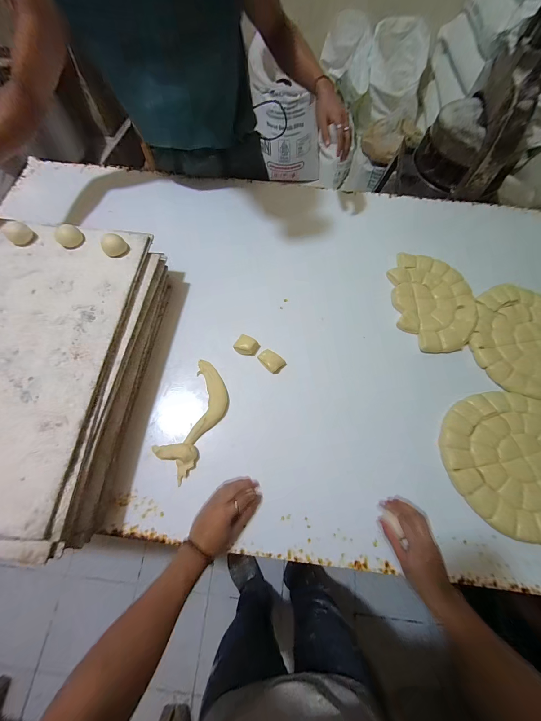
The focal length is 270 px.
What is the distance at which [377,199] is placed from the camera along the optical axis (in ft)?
2.82

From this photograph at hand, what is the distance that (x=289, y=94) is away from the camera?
1.52 meters

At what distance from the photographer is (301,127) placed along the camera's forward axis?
1618mm

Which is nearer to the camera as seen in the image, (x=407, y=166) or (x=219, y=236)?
(x=219, y=236)

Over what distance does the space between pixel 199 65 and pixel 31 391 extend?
0.77 metres

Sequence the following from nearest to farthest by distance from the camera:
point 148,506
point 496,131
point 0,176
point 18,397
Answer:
point 18,397, point 148,506, point 496,131, point 0,176

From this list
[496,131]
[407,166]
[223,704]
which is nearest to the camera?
[223,704]

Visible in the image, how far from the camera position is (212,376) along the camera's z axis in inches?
24.21

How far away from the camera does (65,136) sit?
56.93 inches

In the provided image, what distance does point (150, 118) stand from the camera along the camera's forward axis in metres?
0.66

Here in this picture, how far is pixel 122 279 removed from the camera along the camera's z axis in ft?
1.81

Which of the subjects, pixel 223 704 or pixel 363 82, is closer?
pixel 223 704

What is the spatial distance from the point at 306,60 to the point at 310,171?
1342mm

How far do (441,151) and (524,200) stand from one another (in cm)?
70.7

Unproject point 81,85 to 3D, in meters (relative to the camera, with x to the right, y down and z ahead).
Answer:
(-1.105, -1.608, 1.557)

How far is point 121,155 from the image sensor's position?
1.94 meters

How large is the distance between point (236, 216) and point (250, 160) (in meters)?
0.24

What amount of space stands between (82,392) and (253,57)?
2.05m

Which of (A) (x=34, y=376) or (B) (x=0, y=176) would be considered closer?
(A) (x=34, y=376)

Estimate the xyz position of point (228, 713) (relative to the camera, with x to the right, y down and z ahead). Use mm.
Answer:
(-58, 497, 376)

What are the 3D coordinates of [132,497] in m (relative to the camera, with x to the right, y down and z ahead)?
(-0.269, 0.268, 0.521)

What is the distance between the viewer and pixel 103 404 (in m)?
0.48

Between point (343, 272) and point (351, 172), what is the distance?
1.33m
